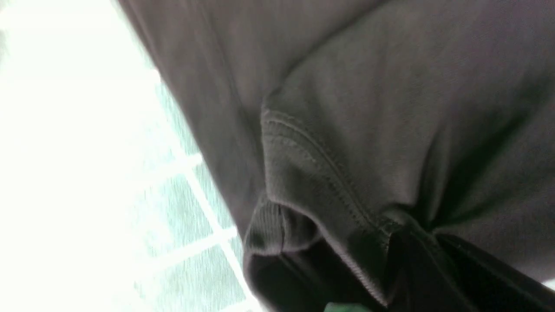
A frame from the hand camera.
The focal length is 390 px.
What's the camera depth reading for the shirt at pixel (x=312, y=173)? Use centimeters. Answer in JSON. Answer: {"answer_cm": 14.7}
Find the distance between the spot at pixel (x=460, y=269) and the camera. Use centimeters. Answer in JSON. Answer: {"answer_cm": 9.7}
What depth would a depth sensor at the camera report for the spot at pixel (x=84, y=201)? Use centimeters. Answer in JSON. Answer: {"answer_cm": 16.6}
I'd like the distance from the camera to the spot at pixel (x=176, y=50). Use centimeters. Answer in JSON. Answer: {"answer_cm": 14.8}
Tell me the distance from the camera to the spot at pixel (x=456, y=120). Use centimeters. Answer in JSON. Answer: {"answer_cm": 15.7}
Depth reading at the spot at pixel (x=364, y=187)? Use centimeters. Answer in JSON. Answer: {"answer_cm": 15.4}
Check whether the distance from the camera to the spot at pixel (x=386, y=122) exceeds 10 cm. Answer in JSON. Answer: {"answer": true}
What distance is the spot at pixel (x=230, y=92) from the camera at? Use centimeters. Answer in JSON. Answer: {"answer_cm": 15.4}
